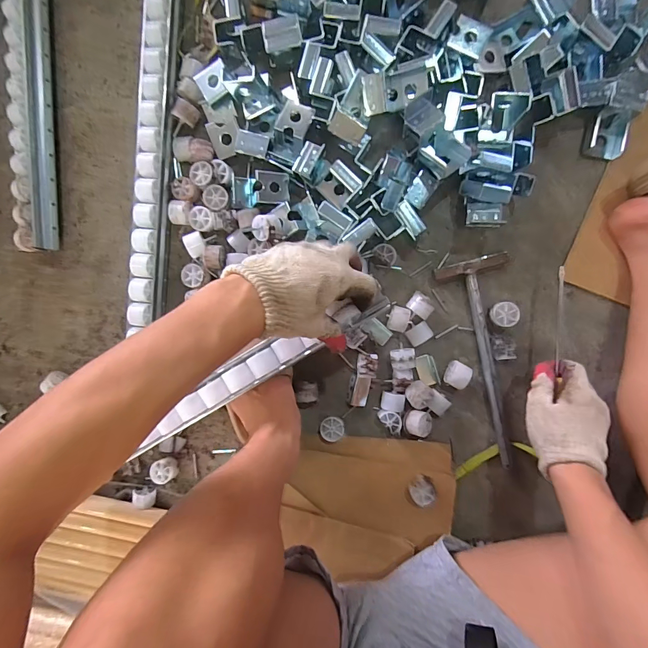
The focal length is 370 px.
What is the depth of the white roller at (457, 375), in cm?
53.1
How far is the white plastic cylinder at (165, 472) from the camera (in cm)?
57.2
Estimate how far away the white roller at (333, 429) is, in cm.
54.4
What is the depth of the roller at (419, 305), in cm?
52.5
